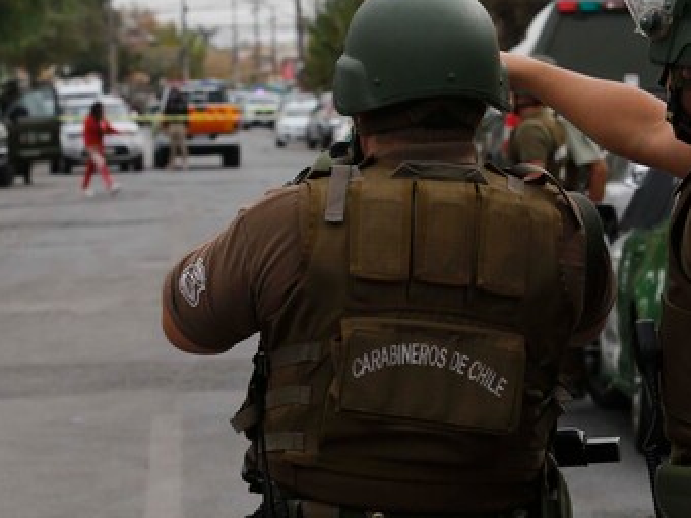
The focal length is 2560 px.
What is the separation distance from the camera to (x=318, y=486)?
4004mm

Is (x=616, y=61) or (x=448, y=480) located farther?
(x=616, y=61)

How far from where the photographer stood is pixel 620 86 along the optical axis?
185 inches

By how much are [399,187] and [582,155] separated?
11.0 m

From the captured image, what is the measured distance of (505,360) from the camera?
395 centimetres

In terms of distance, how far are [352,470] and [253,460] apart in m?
0.20

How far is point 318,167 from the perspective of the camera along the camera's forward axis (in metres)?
4.06

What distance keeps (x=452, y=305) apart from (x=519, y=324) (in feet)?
0.39

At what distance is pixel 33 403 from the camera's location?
580 inches

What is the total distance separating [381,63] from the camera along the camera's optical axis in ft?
13.2

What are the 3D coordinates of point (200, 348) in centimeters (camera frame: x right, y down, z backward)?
(-23, 14, -416)

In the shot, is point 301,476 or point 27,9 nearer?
point 301,476

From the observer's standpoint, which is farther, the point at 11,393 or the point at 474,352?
the point at 11,393

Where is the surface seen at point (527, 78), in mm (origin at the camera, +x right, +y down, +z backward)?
(326, -325, -4598)

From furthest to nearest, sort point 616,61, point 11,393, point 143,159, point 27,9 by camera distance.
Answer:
1. point 27,9
2. point 143,159
3. point 616,61
4. point 11,393

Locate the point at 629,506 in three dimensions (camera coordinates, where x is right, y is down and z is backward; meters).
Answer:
(1.19, 1.04, -10.74)

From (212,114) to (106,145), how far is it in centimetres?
309

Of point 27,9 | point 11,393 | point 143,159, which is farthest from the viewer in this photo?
point 27,9

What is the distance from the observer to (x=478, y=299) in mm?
3950

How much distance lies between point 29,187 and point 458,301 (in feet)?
154

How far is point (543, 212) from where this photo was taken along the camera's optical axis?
400cm

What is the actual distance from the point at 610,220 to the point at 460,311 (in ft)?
28.3

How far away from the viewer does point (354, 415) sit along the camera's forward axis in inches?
155
